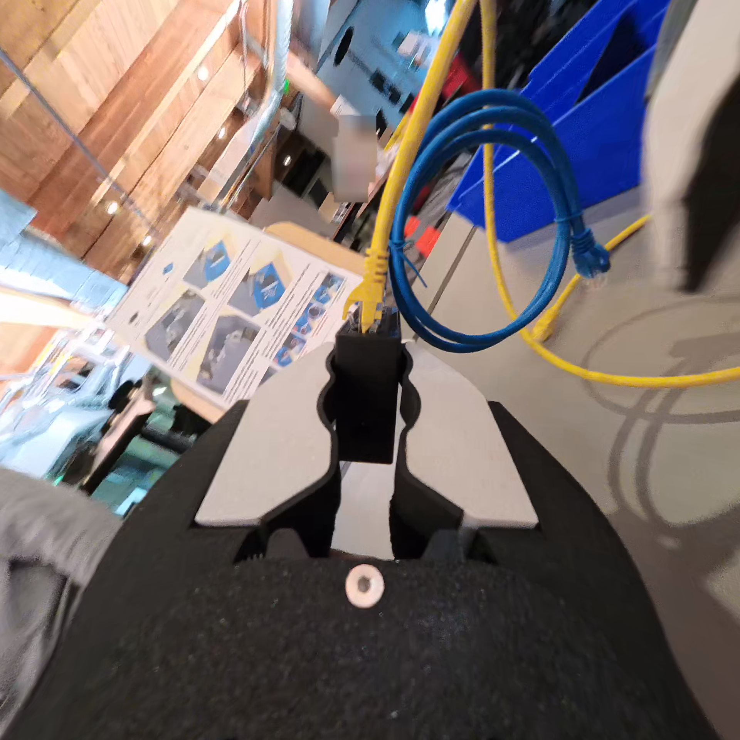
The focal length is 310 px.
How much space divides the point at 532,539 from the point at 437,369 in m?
0.059

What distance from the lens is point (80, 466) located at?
4607 mm

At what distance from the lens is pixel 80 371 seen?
16.186 ft

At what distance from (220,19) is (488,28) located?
531.1 centimetres

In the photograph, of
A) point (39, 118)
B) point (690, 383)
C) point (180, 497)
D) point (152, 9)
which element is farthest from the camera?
point (152, 9)

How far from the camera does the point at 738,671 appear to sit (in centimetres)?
12.0

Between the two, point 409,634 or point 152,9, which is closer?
point 409,634

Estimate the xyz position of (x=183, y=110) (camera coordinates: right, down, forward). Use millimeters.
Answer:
(-2604, -3628, 4339)

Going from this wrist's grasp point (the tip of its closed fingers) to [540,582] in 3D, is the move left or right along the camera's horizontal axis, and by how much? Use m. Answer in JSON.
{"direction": "right", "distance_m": 0.030}

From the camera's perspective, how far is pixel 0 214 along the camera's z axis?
6.162ft

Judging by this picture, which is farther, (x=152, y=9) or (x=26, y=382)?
(x=26, y=382)

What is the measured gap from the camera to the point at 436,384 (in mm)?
101

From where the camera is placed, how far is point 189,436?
1661 millimetres

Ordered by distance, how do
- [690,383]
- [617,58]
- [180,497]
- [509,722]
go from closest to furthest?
[509,722] < [180,497] < [690,383] < [617,58]

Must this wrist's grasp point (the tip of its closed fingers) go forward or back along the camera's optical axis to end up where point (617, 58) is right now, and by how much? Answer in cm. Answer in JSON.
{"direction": "forward", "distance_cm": 18.1}

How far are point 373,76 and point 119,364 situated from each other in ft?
19.106

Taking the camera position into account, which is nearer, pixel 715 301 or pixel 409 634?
pixel 409 634

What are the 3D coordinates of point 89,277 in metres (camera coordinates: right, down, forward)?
(-2.720, -0.898, 3.007)

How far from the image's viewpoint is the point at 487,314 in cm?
39.5

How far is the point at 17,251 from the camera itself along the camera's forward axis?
213.7cm

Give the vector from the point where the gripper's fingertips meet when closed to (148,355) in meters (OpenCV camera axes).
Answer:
(-0.371, -0.015, 0.379)

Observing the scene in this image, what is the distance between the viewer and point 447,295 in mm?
533

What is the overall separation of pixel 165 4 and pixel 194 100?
132.3 cm

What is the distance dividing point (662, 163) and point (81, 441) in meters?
6.576

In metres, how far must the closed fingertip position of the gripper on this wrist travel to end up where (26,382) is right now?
5.610

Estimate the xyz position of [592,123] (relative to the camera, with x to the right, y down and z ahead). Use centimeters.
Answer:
(18.3, -20.4, 25.6)

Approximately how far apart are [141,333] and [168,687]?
63.4 cm
